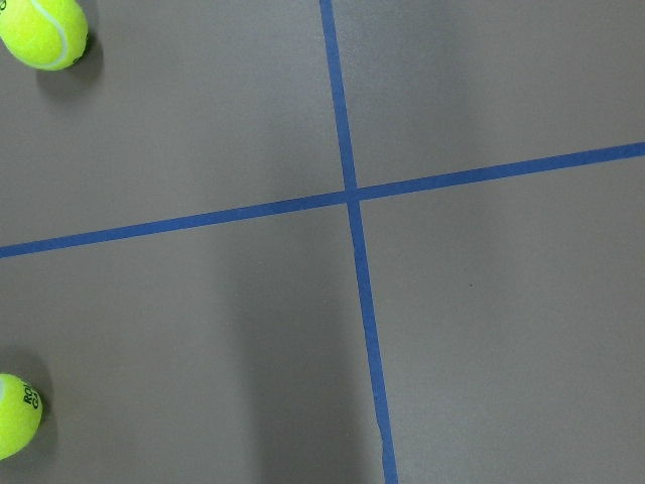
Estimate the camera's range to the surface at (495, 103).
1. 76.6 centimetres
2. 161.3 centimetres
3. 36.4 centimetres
3. 36.4 centimetres
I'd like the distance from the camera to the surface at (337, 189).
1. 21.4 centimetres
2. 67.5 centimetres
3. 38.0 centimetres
3. 38.0 centimetres
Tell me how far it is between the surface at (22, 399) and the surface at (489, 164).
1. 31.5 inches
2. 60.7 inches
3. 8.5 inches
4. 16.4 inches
4. 16.4 inches
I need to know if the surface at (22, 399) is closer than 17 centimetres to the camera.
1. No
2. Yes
1. No
